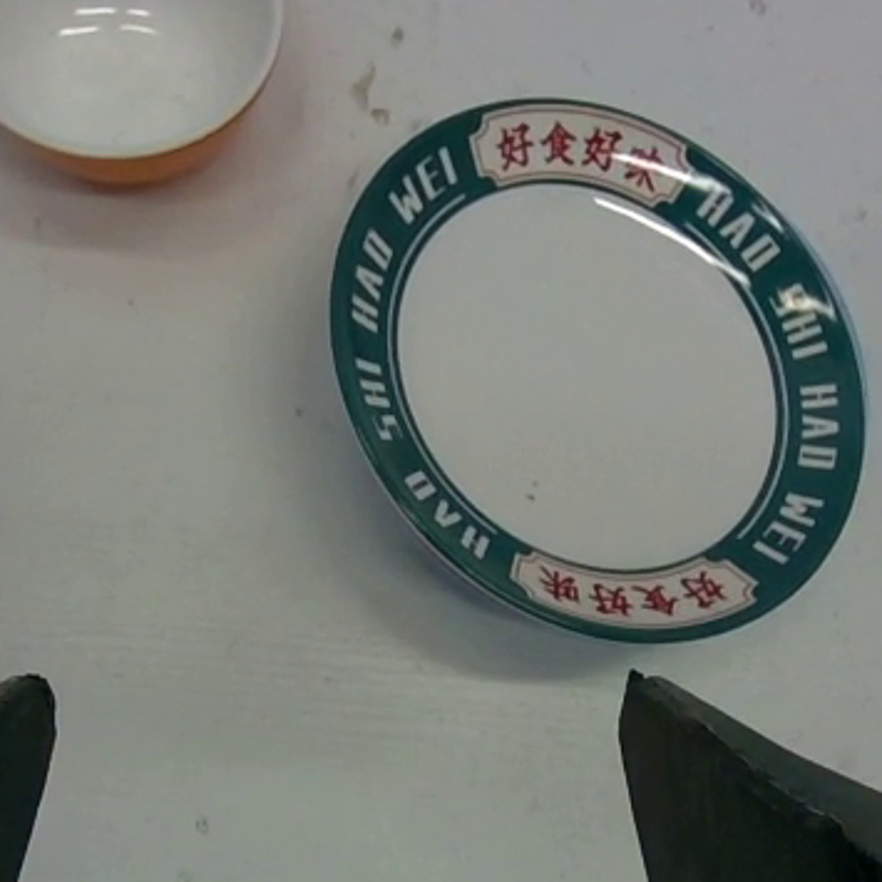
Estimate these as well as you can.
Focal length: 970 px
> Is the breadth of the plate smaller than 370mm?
yes
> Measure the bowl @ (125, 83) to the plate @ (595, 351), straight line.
208mm
